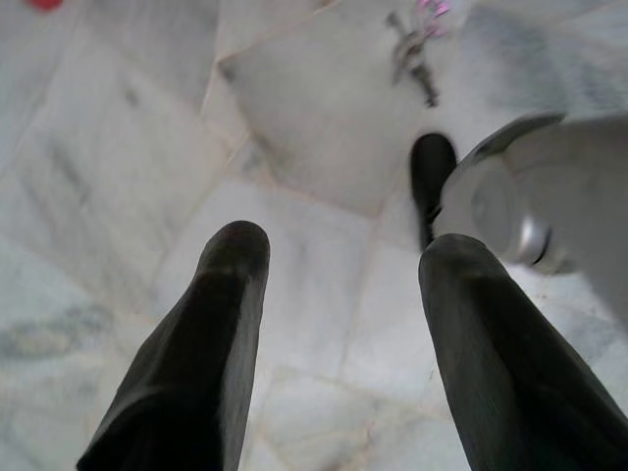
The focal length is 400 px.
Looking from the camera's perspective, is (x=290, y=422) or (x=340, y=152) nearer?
(x=340, y=152)

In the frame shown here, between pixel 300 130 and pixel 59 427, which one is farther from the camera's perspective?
pixel 59 427

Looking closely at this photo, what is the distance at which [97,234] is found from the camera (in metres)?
0.683

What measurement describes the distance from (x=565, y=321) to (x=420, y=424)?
0.291m

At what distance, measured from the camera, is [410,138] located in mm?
594

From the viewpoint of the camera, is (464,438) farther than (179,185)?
No

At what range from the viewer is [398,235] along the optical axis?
0.621 m

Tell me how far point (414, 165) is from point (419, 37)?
0.586 ft

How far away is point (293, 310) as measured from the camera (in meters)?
0.668

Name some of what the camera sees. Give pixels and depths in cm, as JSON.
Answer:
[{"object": "marble floor", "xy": [118, 178], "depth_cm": 65.9}]

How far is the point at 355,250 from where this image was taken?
24.95 inches

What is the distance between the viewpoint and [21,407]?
799mm

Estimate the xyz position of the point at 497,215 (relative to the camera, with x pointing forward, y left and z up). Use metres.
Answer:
(0.264, -0.121, 0.011)

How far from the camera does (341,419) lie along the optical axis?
2.295 ft

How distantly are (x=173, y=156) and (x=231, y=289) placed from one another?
62.0cm

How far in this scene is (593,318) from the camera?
615 millimetres

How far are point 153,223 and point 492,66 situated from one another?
573mm

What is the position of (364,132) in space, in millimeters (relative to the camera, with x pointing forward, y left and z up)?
(600, -74, 148)
